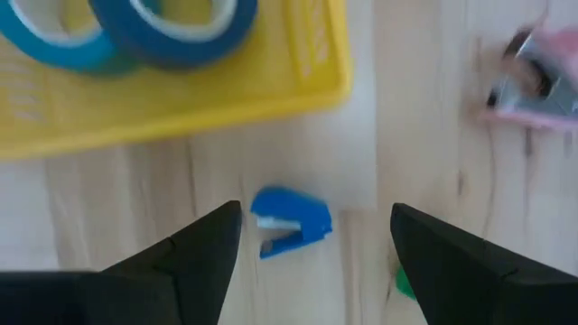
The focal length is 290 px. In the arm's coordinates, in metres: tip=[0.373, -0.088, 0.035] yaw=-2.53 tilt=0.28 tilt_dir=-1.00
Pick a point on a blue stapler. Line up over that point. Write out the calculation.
Blue stapler: at (285, 208)
Going straight down, the gripper lands at: (309, 195)
Gap right in the picture ≈ -0.011 m
Gap up in the picture ≈ -0.006 m
Picture right, in the arm's axes = (cos(yaw), sin(yaw)) = (cos(-2.53), sin(-2.53)) = (-0.819, -0.574)
Picture up, in the arm's axes = (-sin(yaw), cos(yaw)) = (0.574, -0.819)
Move = gap right * picture right + gap up * picture up = -0.011 * (-0.819, -0.574) + (-0.006) * (0.574, -0.819) = (0.006, 0.011) m
New position = tip + move = (0.373, -0.088) + (0.006, 0.011) = (0.379, -0.077) m
Distance to move = sqrt(0.006^2 + 0.011^2) = 0.013 m
Lined up before moving (within 0.02 m)? 0.013 < 0.02, so yes
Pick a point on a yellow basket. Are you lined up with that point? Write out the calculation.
Yellow basket: at (69, 111)
Going straight down, the gripper lands at: (309, 195)
Gap right in the picture ≈ -0.122 m
Gap up in the picture ≈ 0.043 m
Picture right, in the arm's axes = (cos(yaw), sin(yaw)) = (cos(-2.53), sin(-2.53)) = (-0.819, -0.574)
Picture up, in the arm's axes = (-sin(yaw), cos(yaw)) = (0.574, -0.819)
Move = gap right * picture right + gap up * picture up = -0.122 * (-0.819, -0.574) + 0.043 * (0.574, -0.819) = (0.125, 0.035) m
New position = tip + move = (0.373, -0.088) + (0.125, 0.035) = (0.498, -0.053) m
Distance to move = sqrt(0.125^2 + 0.035^2) = 0.130 m
Lined up (within 0.02 m)? 0.130 >= 0.02, so no
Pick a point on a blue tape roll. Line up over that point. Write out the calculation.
Blue tape roll: at (83, 52)
Going straight down, the gripper lands at: (309, 195)
Gap right in the picture ≈ -0.096 m
Gap up in the picture ≈ 0.064 m
Picture right, in the arm's axes = (cos(yaw), sin(yaw)) = (cos(-2.53), sin(-2.53)) = (-0.819, -0.574)
Picture up, in the arm's axes = (-sin(yaw), cos(yaw)) = (0.574, -0.819)
Move = gap right * picture right + gap up * picture up = -0.096 * (-0.819, -0.574) + 0.064 * (0.574, -0.819) = (0.115, 0.003) m
New position = tip + move = (0.373, -0.088) + (0.115, 0.003) = (0.488, -0.085) m
Distance to move = sqrt(0.115^2 + 0.003^2) = 0.115 m
Lined up before moving (within 0.02 m)? 0.115 >= 0.02, so no
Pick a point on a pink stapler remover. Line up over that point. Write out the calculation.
Pink stapler remover: at (533, 100)
Going straight down, the gripper lands at: (309, 195)
Gap right in the picture ≈ 0.101 m
Gap up in the picture ≈ 0.046 m
Picture right, in the arm's axes = (cos(yaw), sin(yaw)) = (cos(-2.53), sin(-2.53)) = (-0.819, -0.574)
Picture up, in the arm's axes = (-sin(yaw), cos(yaw)) = (0.574, -0.819)
Move = gap right * picture right + gap up * picture up = 0.101 * (-0.819, -0.574) + 0.046 * (0.574, -0.819) = (-0.056, -0.096) m
New position = tip + move = (0.373, -0.088) + (-0.056, -0.096) = (0.317, -0.184) m
Distance to move = sqrt((-0.056)^2 + (-0.096)^2) = 0.111 m
Lined up before moving (within 0.02 m)? 0.111 >= 0.02, so no
